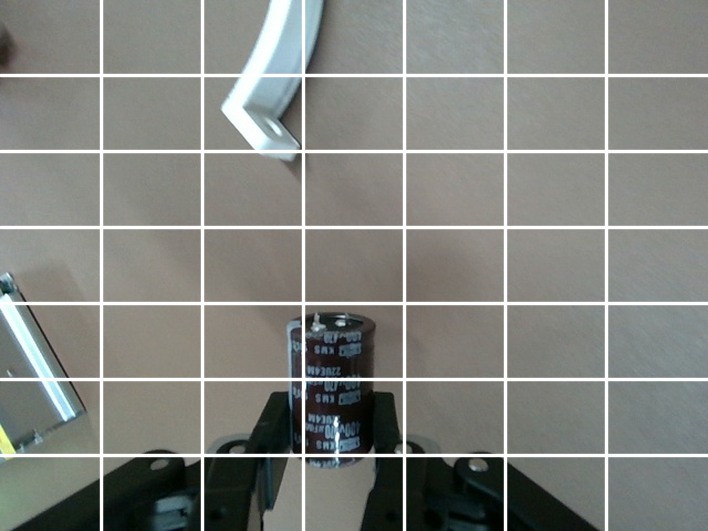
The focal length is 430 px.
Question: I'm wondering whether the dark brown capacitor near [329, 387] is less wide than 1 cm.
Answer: No.

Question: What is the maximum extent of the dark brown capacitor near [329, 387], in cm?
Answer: Approximately 5.0 cm.

